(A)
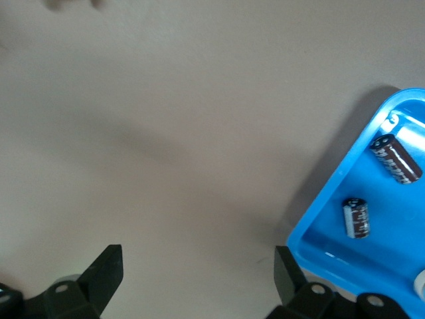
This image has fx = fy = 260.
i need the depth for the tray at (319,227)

368 millimeters

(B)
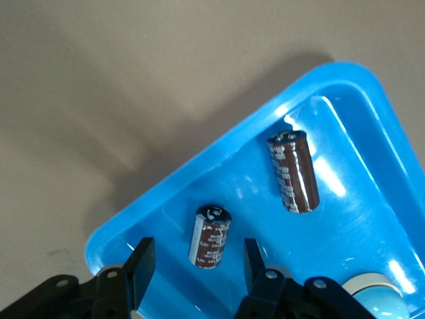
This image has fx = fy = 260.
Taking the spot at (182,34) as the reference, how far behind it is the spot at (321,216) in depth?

54 millimeters

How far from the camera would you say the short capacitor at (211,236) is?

208 millimeters

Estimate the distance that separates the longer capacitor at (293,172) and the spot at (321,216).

76 millimeters

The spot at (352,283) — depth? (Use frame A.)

358 millimeters

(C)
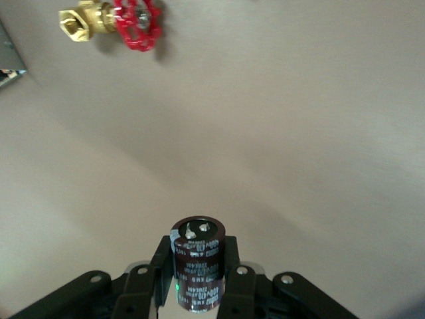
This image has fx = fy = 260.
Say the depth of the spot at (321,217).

250 millimeters

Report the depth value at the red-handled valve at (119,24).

187 millimeters

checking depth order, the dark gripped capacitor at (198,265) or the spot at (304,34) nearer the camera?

the dark gripped capacitor at (198,265)

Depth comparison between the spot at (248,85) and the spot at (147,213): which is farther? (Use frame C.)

the spot at (147,213)

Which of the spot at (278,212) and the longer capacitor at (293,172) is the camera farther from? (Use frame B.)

the spot at (278,212)

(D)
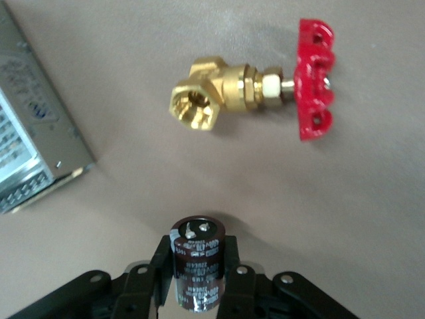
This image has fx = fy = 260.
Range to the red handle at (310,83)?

96 millimeters

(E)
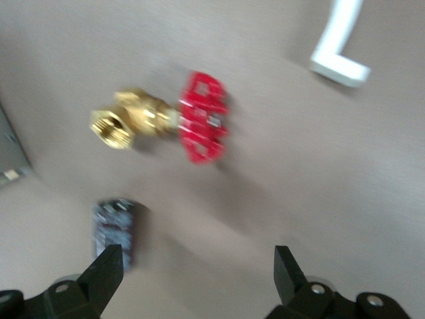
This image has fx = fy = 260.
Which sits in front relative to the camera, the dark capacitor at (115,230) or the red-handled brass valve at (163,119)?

the red-handled brass valve

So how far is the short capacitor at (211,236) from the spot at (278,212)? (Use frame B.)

68 millimeters

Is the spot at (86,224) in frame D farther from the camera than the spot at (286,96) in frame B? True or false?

true

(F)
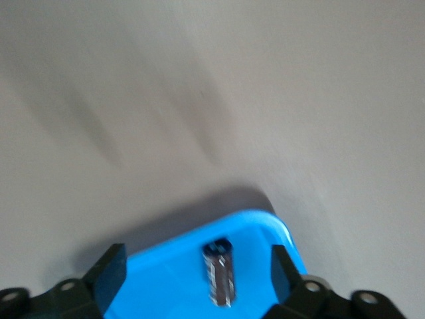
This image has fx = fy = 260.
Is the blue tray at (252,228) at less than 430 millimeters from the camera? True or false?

true

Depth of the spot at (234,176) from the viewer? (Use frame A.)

363 millimeters

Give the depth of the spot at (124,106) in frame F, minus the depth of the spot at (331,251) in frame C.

-34 millimeters

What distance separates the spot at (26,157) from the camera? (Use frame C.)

302 millimeters

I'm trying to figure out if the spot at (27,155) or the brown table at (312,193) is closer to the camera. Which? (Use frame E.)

the brown table at (312,193)

